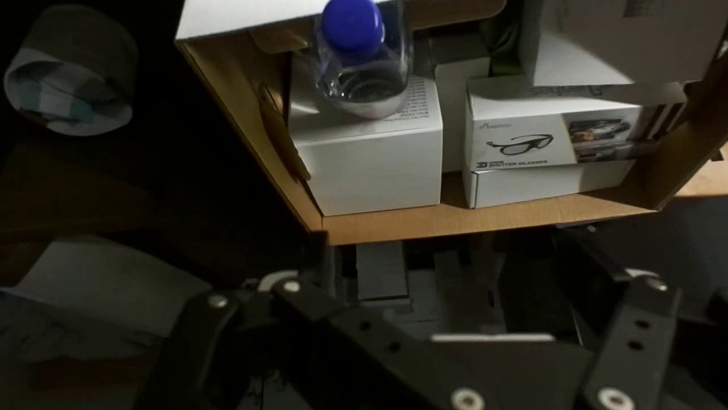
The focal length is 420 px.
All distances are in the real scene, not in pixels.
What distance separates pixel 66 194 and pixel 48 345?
238.8 cm

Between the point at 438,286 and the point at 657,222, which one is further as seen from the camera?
the point at 438,286

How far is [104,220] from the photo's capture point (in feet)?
5.137

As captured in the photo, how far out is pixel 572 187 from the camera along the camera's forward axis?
47.0cm

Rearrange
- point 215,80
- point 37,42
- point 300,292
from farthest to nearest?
point 37,42
point 215,80
point 300,292

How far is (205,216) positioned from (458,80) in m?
1.652

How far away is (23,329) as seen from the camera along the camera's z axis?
9.562ft

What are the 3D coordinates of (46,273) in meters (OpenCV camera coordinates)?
(-1.384, 0.293, 1.805)

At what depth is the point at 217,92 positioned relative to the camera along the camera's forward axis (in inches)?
10.71

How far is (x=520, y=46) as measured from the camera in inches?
14.89

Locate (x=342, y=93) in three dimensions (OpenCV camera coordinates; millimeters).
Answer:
(-15, -70, 260)

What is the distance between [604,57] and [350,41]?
0.756 ft

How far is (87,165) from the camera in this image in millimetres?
1661

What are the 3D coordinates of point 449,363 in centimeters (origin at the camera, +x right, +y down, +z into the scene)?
(1.5, 2.9, 7.7)

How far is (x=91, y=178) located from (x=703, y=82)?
187.2 cm

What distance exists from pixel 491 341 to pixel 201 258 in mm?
2443

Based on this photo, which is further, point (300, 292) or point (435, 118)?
point (435, 118)

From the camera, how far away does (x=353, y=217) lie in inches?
20.23

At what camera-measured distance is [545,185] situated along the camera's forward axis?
464 mm

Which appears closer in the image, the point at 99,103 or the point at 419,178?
the point at 419,178

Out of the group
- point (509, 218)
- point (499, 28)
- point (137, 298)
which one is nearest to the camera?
point (499, 28)

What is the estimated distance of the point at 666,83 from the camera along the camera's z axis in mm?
339

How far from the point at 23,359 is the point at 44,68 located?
3.070 metres
